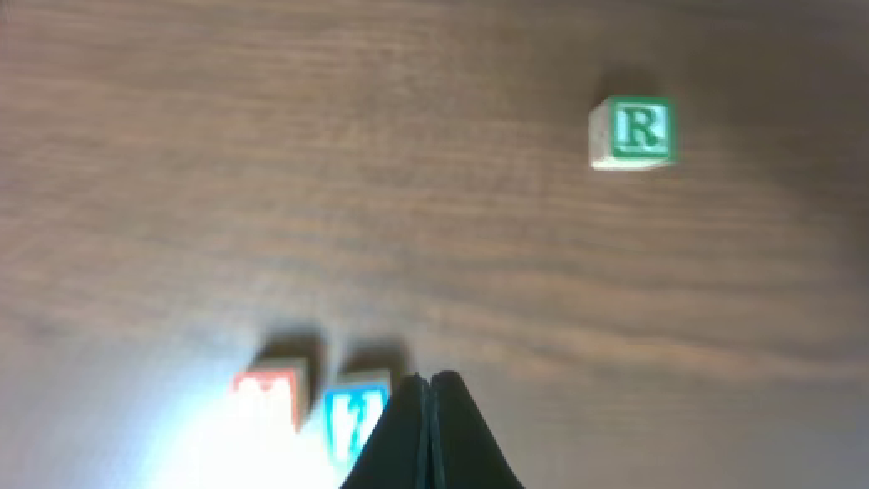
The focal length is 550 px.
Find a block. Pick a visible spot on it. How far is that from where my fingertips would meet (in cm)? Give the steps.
Where the fingertips would meet: at (420, 414), depth ≈ 9.5 cm
Block: at (633, 119), depth ≈ 24.8 cm
Forward = object depth − fingertip depth = 24.8 − 9.5 = 15.3 cm
Right of the fingertips ≈ 9.7 cm
Down from the fingertips ≈ -7.9 cm
Total distance = √(forward² + right² + down²) = √(15.3² + 9.7² + (-7.9)²) = 19.8 cm
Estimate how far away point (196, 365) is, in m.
0.27
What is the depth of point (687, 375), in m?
0.27
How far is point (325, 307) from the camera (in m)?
0.27
